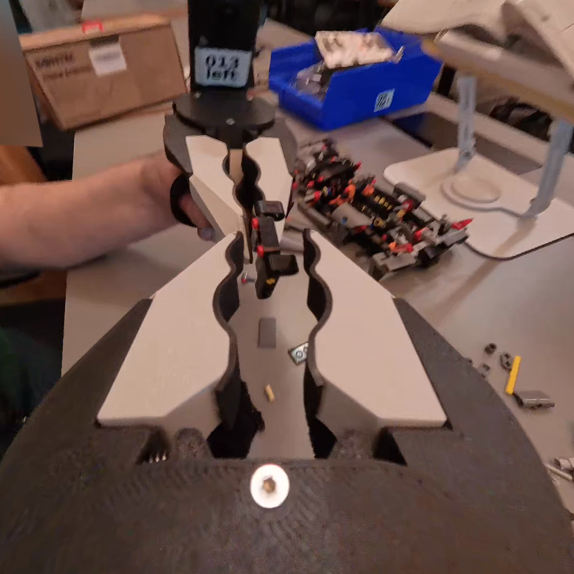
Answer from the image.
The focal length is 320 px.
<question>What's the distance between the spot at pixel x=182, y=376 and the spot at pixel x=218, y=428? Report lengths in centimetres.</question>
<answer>21.4 centimeters</answer>
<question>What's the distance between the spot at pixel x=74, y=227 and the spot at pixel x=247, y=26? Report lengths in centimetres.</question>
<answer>26.9 centimeters</answer>
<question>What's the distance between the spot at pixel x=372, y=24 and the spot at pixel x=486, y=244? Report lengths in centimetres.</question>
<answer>95.2 centimeters</answer>
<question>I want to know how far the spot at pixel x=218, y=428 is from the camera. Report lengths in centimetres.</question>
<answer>26.2 centimeters</answer>
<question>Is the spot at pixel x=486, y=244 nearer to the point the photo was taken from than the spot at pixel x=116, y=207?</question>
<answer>no</answer>
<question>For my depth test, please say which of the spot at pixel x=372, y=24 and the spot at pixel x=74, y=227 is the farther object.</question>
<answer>the spot at pixel x=372, y=24</answer>
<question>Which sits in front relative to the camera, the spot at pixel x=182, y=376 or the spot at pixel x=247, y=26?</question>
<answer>the spot at pixel x=182, y=376</answer>
